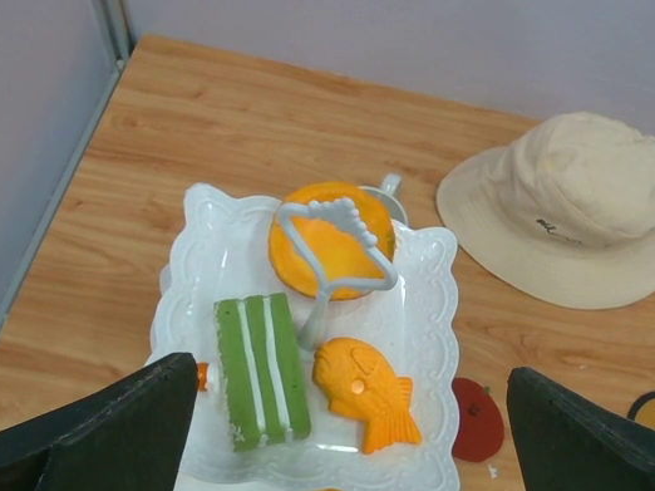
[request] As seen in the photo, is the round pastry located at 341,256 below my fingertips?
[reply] No.
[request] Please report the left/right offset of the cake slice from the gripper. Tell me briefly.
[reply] Estimate: 3.8 centimetres to the left.
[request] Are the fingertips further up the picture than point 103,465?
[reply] Yes.
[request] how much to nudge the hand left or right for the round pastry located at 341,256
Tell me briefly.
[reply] About 0.7 centimetres to the left, I think.
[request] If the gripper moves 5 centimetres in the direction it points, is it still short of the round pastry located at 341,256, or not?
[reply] Yes
